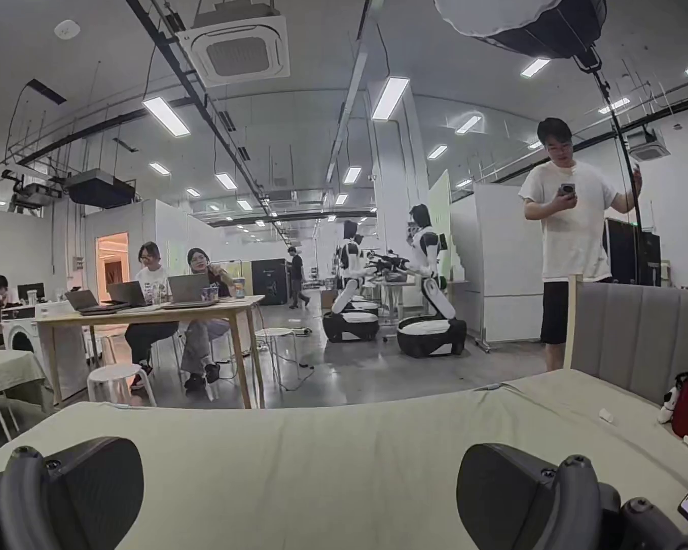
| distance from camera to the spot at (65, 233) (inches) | 181 |
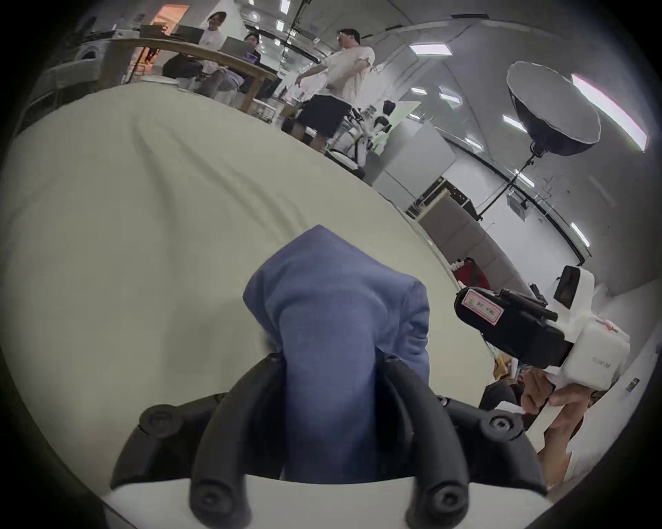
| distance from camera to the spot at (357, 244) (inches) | 16 |
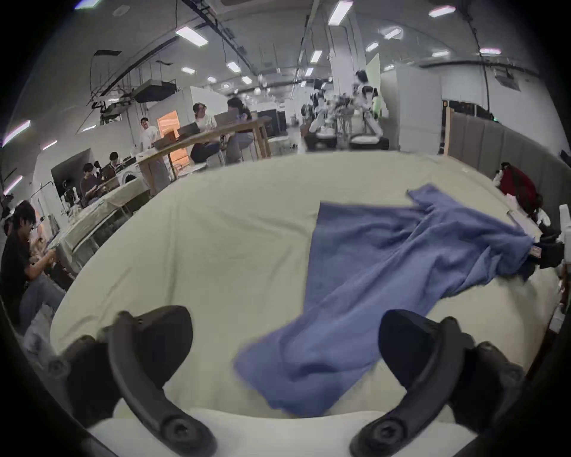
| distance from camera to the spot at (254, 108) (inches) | 253 |
